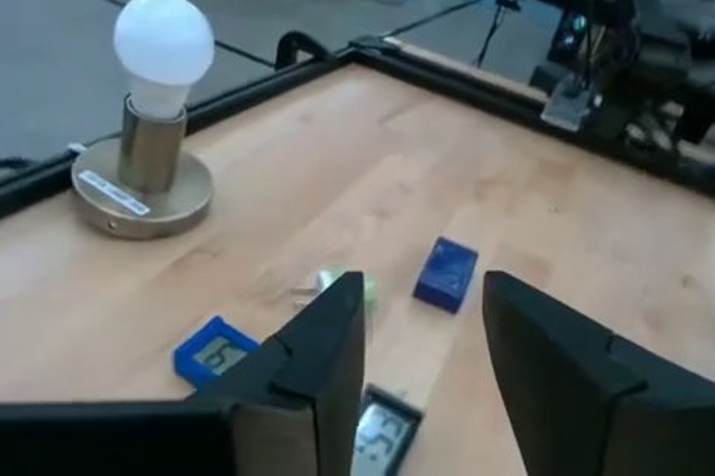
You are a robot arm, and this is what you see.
[request] If the photo were rotated 180 degrees, which side would the blue framed rectangle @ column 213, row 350 end up on, right or left?
(A) right (B) left
[reply] (A) right
[request] Does nudging the blue framed rectangle on its left side, as the camera sees it, move it farther or closer, relative to the dark blue block @ column 445, row 273?
(A) farther (B) closer
[reply] (B) closer
[request] If the items were listed from top to bottom as they appear in the image, would the blue framed rectangle come before the dark blue block @ column 445, row 273?
(A) yes (B) no
[reply] (B) no
[request] Reading the picture as a north-up map, is the blue framed rectangle further north than the dark blue block @ column 445, row 273?
(A) yes (B) no
[reply] (B) no
